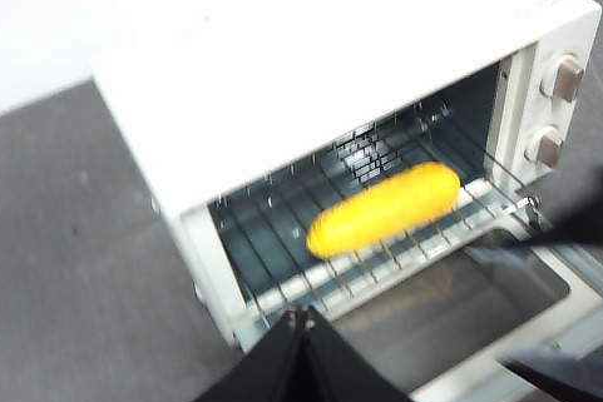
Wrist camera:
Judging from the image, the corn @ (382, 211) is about 5 in long.
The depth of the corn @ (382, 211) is 18 in.
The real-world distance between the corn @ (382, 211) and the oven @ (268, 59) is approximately 6 in.
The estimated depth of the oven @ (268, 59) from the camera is 17 in.
